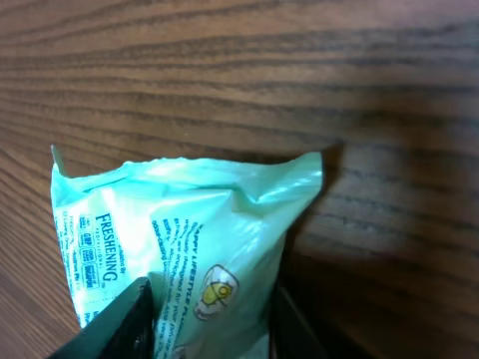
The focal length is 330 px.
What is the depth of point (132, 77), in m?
0.123
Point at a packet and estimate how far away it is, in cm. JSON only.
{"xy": [177, 220], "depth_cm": 7.9}
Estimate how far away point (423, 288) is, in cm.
7.9
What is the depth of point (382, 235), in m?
0.083
